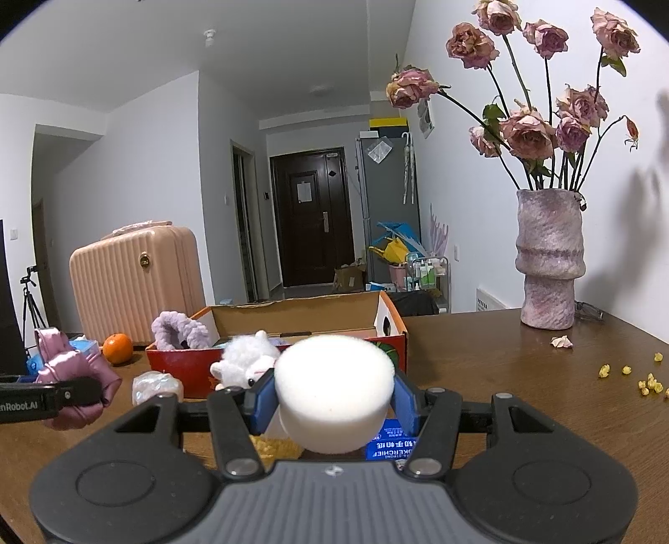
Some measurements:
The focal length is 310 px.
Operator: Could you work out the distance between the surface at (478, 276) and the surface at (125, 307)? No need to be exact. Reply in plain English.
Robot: Going straight from the surface at (478, 276) to the surface at (125, 307) covers 142 cm.
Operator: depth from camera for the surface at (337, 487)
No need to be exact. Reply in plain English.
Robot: In this image, the depth of the surface at (337, 487) is roughly 5 cm.
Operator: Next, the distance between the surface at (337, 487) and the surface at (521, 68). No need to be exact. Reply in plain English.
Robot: The surface at (337, 487) and the surface at (521, 68) are 108 cm apart.
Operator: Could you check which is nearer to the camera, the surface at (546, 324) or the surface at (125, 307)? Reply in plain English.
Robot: When the surface at (546, 324) and the surface at (125, 307) are compared by distance to the camera, the closer is the surface at (546, 324).
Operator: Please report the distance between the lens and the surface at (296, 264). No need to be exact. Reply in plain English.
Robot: The range from the camera to the surface at (296, 264) is 483 cm.
